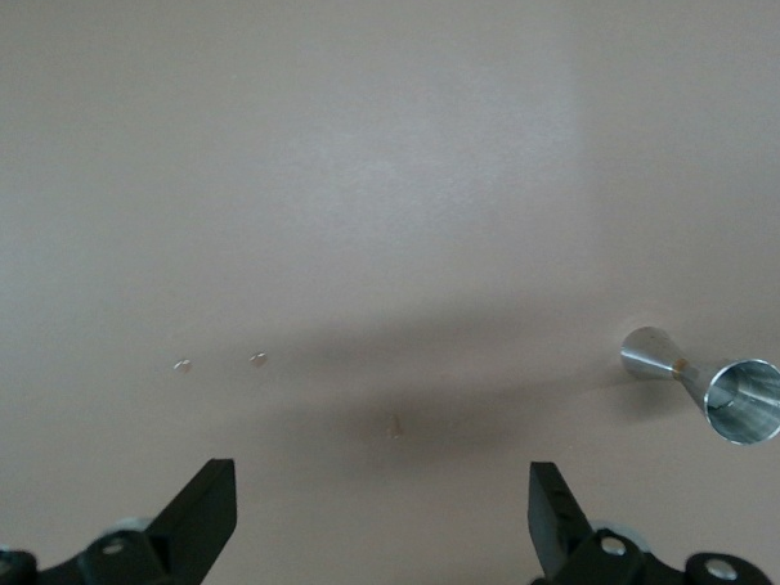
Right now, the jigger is 0.249 metres from the gripper tips.
